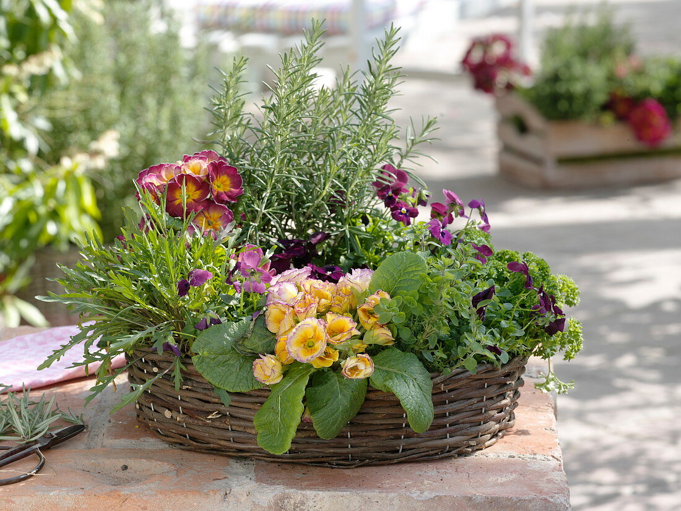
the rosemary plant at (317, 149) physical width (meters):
0.24
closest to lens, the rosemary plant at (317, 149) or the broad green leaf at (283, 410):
broad green leaf
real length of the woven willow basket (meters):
0.38
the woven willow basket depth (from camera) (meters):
1.24
